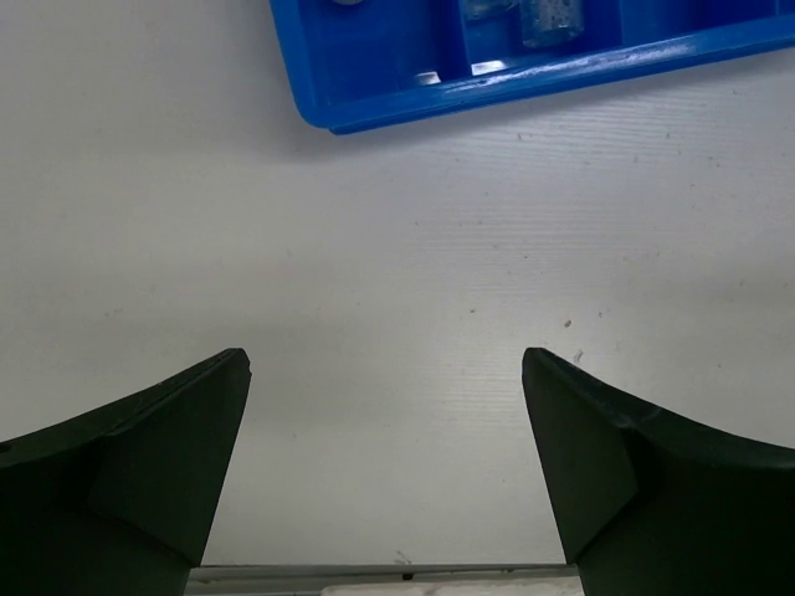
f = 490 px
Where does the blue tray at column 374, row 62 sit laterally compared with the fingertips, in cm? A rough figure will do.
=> left 1 centimeter
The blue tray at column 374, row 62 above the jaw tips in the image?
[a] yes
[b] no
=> [a]
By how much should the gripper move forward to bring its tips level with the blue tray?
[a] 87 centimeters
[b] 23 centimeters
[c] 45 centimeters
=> [b]
